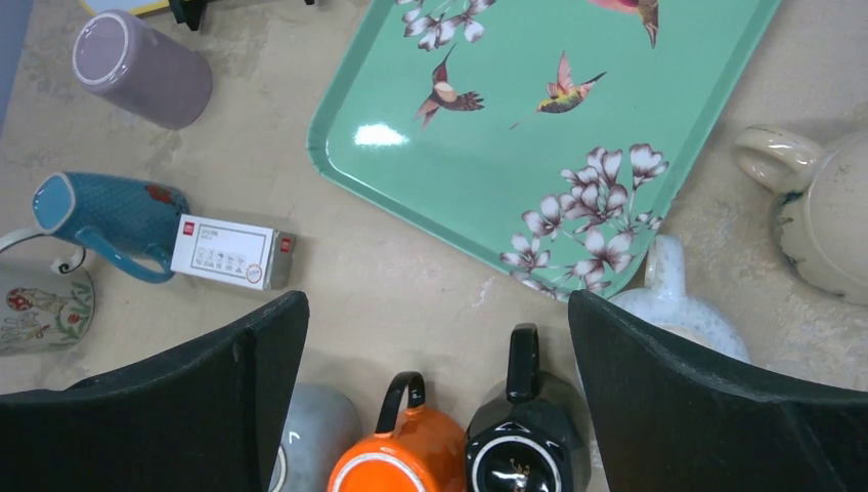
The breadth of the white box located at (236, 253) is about 5.2cm.
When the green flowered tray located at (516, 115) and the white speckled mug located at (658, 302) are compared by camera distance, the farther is the green flowered tray.
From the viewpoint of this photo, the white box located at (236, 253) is 39.7cm away.
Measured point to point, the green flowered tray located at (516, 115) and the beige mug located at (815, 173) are 20.3cm apart.
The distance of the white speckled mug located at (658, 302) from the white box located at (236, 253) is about 34.1cm.
